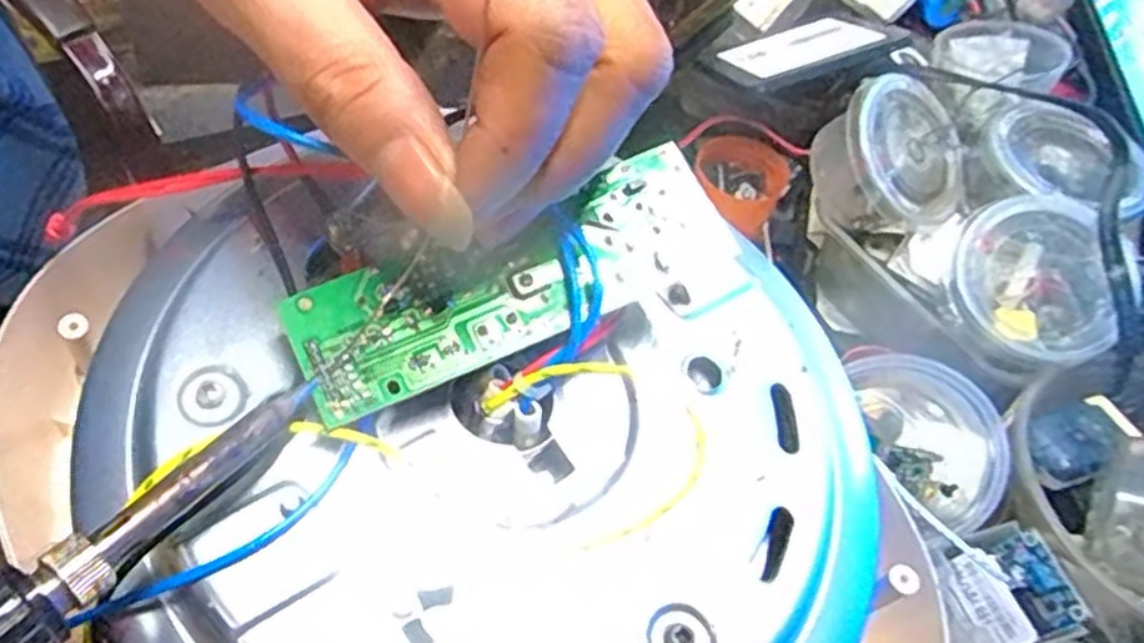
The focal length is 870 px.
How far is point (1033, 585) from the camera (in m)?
0.35
